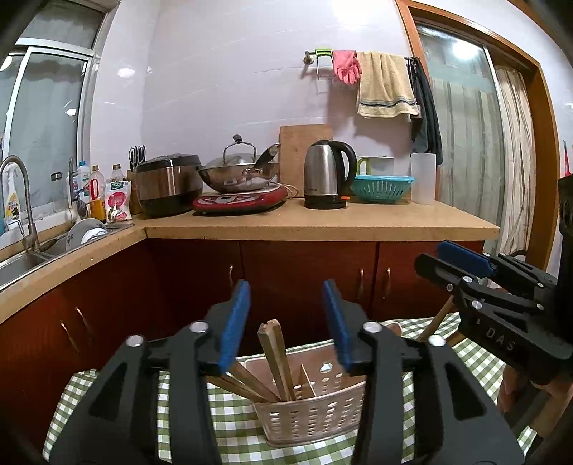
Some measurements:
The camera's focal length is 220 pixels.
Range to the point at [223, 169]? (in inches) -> 28.2 inches
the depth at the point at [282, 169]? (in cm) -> 102.4 centimetres
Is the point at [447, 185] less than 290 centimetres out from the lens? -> yep
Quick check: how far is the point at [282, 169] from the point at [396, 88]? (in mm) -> 690 millimetres
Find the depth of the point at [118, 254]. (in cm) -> 51.7 centimetres
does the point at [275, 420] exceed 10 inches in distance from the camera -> nope
